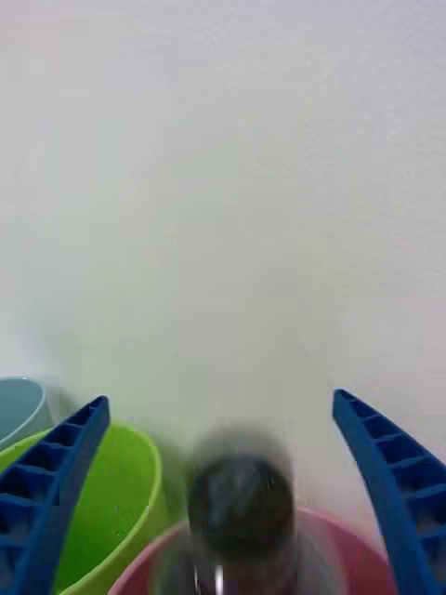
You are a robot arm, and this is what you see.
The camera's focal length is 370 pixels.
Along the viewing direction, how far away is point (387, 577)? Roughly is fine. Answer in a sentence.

It's 185 mm away.

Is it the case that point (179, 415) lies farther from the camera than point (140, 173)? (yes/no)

Yes.

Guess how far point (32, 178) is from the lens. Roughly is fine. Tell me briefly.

Maybe 321 mm.

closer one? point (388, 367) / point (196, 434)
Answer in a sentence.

That would be point (388, 367).

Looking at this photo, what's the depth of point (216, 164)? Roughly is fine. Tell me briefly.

212 mm, roughly.

